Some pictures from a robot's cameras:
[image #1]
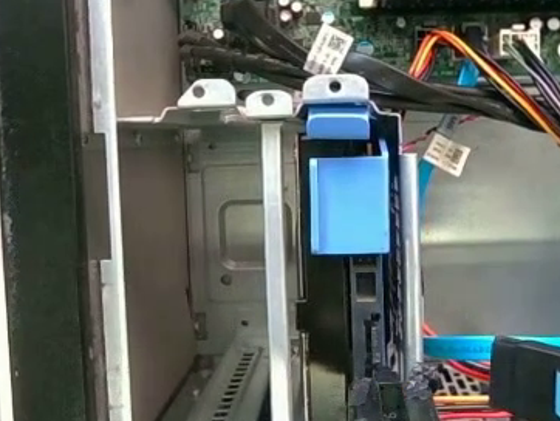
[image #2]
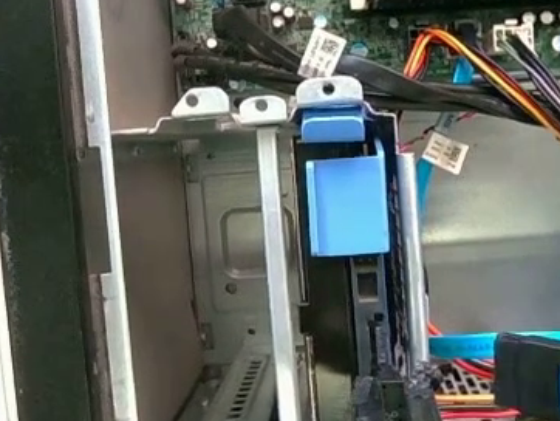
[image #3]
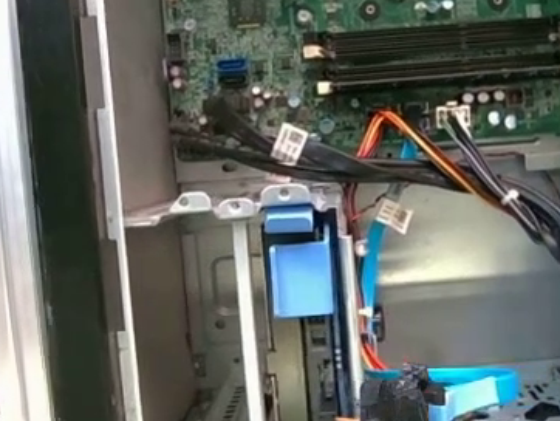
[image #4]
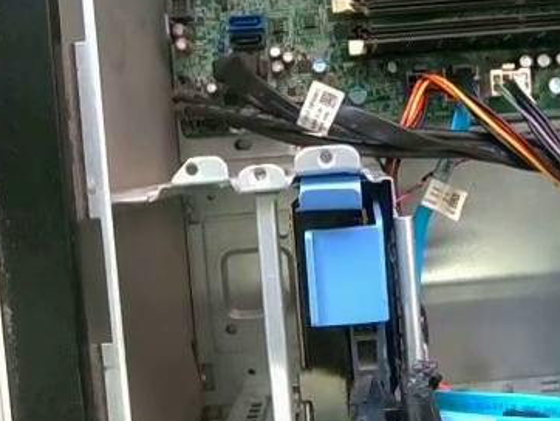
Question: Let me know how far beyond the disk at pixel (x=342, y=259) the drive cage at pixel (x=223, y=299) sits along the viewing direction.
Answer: The front-to-back separation from the disk at pixel (x=342, y=259) back to the drive cage at pixel (x=223, y=299) is 16.2 cm.

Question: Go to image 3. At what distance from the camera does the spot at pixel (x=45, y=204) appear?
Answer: The spot at pixel (x=45, y=204) lies at roughly 21.1 cm from the camera.

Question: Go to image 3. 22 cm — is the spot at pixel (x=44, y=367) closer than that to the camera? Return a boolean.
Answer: false

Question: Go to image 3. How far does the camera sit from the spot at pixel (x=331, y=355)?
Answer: Judging by eye, the spot at pixel (x=331, y=355) is 23.0 cm from the camera.

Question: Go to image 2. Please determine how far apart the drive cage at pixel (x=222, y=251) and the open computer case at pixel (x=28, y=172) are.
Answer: The drive cage at pixel (x=222, y=251) and the open computer case at pixel (x=28, y=172) sit about 17.8 cm from each other.

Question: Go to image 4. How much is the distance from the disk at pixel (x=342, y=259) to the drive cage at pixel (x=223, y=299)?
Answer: As the crow flies, the disk at pixel (x=342, y=259) to the drive cage at pixel (x=223, y=299) is 17.1 cm.

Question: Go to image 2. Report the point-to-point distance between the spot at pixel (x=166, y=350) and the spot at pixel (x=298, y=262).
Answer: The Euclidean distance from the spot at pixel (x=166, y=350) to the spot at pixel (x=298, y=262) measures 11.0 cm.

